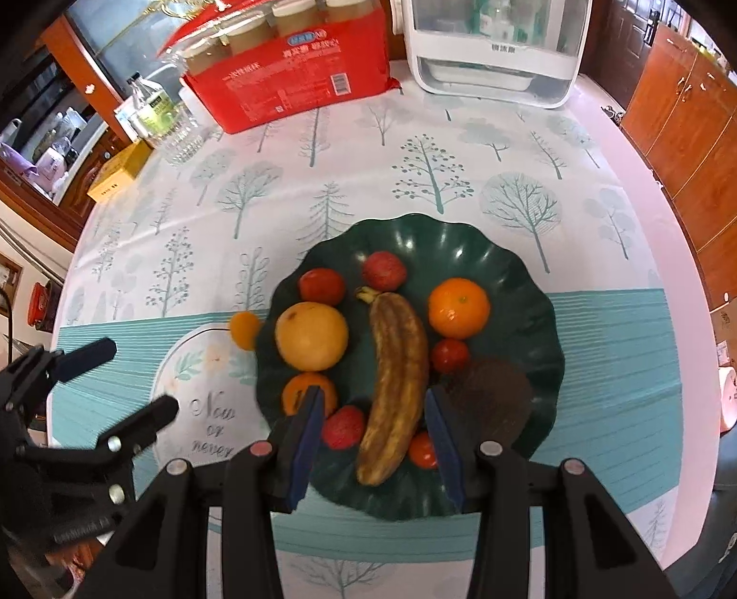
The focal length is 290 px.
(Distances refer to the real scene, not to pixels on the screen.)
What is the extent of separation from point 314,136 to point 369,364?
31.6cm

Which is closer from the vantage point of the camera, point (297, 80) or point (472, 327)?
point (472, 327)

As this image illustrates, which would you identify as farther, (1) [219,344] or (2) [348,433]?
(1) [219,344]

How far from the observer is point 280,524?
190mm

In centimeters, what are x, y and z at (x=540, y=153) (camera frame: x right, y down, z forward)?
(21.5, -18.9, 29.0)

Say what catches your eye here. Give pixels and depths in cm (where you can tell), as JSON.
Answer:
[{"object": "white appliance", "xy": [493, 46]}, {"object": "red package", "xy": [297, 85], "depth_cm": 33.1}, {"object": "dark rough fruit", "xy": [493, 394], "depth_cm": 15.5}, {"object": "big yellow fruit", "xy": [311, 336], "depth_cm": 19.4}, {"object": "browned banana", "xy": [398, 365], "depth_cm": 18.6}, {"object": "dark green wavy plate", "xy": [516, 285], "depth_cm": 21.6}]

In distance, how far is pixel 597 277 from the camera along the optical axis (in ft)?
0.74

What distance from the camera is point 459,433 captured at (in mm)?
82

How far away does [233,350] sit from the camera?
0.840ft

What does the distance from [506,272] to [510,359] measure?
0.233 feet

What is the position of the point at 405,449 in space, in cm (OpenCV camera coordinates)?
(2.5, 10.0, 17.6)

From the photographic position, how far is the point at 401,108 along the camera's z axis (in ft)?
1.16

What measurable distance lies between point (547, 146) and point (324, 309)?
0.35 m

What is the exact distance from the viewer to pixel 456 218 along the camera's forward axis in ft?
0.88

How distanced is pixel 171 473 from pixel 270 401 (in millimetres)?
155

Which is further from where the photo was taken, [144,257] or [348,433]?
[144,257]

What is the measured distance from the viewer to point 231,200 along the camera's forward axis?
0.33 m

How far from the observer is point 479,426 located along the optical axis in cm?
15.2
